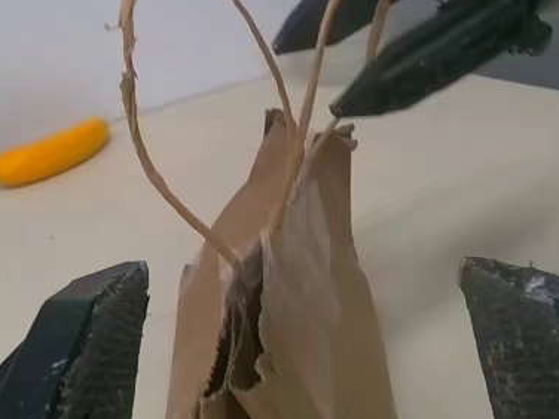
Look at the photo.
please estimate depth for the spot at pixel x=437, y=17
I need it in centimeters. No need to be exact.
21 centimeters.

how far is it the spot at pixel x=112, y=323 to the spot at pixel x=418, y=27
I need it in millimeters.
170 millimeters.

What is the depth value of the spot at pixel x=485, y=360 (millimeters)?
96 millimeters.

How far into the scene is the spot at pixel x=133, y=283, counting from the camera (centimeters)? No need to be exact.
9 centimeters.

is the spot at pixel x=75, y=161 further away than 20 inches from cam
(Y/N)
Y.

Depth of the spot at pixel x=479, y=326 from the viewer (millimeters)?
97 millimeters.

